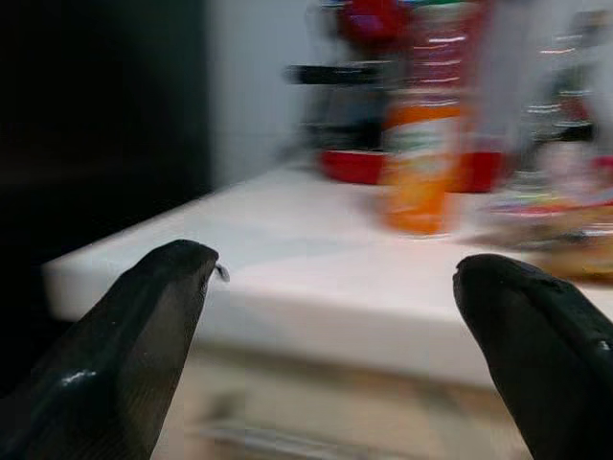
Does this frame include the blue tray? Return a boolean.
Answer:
False
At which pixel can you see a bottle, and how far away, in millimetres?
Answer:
(421, 164), 269 millimetres
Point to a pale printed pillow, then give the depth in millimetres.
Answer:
Not in this picture
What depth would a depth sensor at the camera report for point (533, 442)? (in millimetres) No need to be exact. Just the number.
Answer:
74
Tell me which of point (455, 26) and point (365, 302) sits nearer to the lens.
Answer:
point (365, 302)
